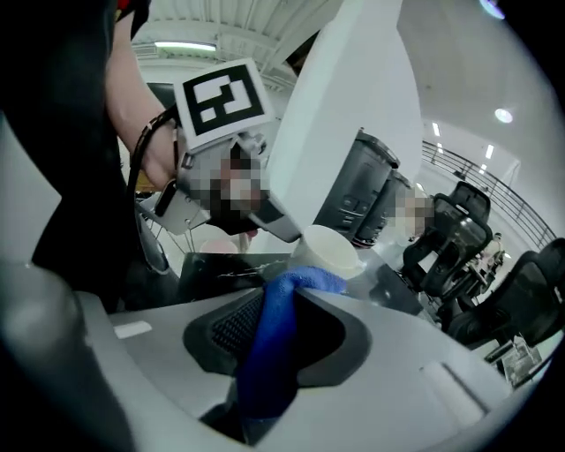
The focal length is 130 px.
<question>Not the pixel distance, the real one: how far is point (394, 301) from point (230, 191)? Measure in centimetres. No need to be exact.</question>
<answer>37 cm.</answer>
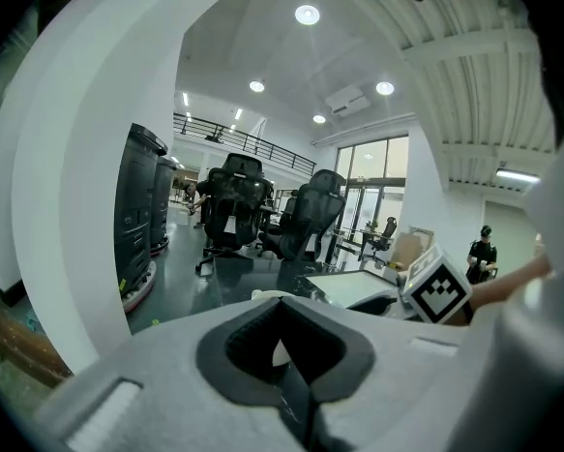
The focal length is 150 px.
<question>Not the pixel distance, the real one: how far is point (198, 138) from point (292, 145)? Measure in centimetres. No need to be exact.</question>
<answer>398 cm.</answer>
